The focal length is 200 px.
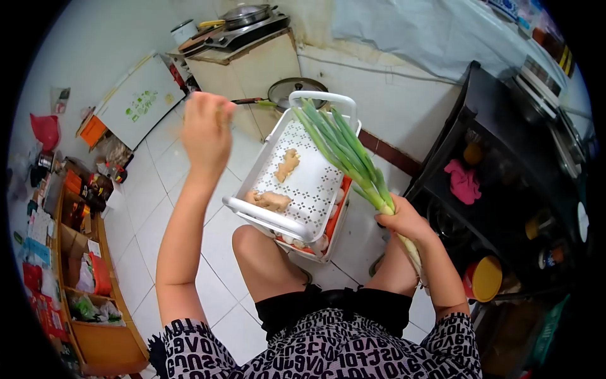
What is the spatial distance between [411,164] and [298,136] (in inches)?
31.35

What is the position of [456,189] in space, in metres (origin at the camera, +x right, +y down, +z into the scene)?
(0.451, 0.007, 0.448)

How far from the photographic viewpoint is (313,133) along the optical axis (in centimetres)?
38.6

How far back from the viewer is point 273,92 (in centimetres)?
92.5

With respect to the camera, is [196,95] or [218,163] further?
[218,163]

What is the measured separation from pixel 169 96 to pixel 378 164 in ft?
7.06

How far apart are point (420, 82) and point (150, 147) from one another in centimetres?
233.5

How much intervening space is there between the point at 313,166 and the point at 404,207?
243mm

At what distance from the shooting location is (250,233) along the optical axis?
1.847 ft

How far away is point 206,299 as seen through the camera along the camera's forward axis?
2.874 feet

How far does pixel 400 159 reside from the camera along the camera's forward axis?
41.54 inches

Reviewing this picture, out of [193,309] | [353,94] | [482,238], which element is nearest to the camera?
[193,309]

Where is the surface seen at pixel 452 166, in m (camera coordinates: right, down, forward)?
(0.473, -0.065, 0.484)

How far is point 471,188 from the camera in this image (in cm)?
44.3

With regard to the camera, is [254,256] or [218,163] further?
[254,256]

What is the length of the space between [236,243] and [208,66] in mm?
905

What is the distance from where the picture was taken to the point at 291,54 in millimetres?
897

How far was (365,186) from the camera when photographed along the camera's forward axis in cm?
37.0

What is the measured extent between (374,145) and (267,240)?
2.853 ft

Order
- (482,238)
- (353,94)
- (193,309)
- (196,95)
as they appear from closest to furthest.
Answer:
1. (196,95)
2. (193,309)
3. (482,238)
4. (353,94)

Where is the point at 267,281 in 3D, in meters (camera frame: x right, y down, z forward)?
(-0.102, 0.260, 0.483)

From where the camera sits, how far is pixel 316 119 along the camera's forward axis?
372 mm

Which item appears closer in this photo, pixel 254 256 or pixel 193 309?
pixel 193 309
